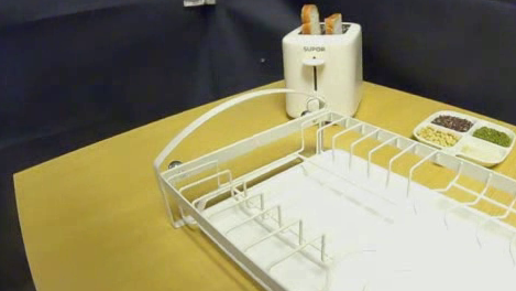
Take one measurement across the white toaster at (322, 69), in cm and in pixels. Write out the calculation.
Real span ≈ 12.6 cm
Endpoints: (284, 71), (362, 68)
Span in the image = √((362 − 284)² + (71 − 68)²) = 78 px
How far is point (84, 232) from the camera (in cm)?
38.7
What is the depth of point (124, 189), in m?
0.468
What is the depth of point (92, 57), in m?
0.814
